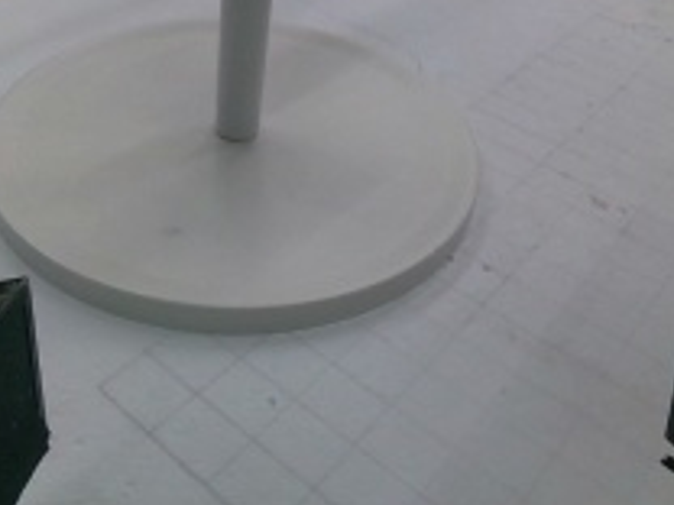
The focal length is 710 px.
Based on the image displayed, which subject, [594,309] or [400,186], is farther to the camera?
[400,186]

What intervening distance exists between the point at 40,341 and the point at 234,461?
0.08m

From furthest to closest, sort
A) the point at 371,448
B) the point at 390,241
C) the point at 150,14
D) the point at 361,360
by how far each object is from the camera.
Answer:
the point at 150,14 → the point at 390,241 → the point at 361,360 → the point at 371,448

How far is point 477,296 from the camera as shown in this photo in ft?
0.87

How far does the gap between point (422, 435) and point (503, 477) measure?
26 mm

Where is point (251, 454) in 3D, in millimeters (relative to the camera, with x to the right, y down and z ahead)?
(-26, 60, 205)

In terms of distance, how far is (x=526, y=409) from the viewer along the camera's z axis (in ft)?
0.75

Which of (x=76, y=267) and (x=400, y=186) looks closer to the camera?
(x=76, y=267)

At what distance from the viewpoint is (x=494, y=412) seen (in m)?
0.23

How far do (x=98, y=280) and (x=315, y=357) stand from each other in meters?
0.08

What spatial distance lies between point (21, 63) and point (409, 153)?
202 millimetres

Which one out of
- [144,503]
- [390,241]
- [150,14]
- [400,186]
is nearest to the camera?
[144,503]

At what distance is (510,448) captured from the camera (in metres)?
0.22

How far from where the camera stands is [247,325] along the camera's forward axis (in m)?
0.23

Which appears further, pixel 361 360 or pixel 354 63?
pixel 354 63

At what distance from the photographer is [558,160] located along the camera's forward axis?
336 millimetres

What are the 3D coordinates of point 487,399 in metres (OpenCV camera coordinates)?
(0.048, 0.048, 0.231)

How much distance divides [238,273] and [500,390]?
9.6cm

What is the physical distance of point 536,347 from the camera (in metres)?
0.25

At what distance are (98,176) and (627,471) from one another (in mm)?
213

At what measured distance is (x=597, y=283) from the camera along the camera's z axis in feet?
0.91

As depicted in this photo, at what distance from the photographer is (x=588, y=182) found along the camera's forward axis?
32.5 centimetres

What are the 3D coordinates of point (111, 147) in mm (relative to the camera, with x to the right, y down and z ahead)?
(-93, -43, 286)
